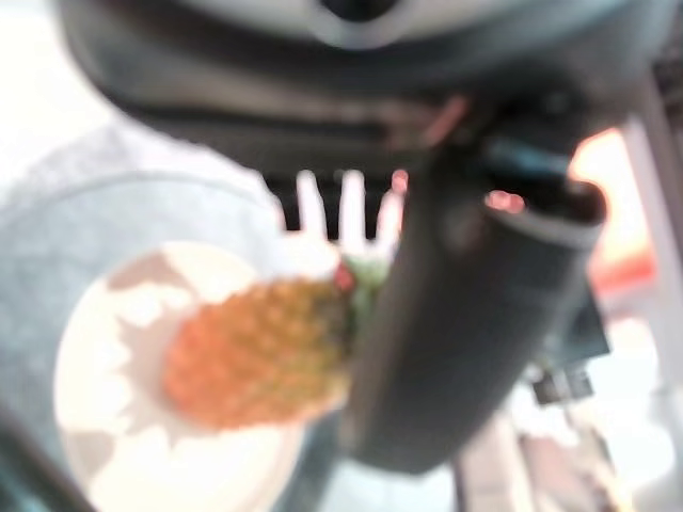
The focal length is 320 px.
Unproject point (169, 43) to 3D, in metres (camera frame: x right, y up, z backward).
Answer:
(-0.024, 0.029, -0.041)

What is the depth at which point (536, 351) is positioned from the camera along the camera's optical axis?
60 millimetres

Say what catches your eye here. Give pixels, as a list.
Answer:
- pale plate (96, 353)
- fruit (256, 362)

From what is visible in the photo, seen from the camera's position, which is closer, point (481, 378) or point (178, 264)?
point (481, 378)

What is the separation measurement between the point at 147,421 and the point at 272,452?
93 millimetres

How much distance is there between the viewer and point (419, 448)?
84mm

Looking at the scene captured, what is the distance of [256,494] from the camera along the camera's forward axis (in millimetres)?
194

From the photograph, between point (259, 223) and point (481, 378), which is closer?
point (481, 378)

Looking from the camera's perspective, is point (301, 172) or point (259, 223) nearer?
point (301, 172)

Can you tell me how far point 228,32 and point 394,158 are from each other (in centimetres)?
3.2

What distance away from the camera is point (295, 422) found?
0.190 meters

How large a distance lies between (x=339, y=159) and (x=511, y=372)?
0.054 m

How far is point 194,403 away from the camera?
168mm

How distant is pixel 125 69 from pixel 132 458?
0.526 ft

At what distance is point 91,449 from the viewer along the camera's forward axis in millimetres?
130

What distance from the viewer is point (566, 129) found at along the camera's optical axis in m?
0.049

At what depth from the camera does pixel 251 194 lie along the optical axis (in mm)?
301

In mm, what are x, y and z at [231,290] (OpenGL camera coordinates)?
(-79, -14, -202)
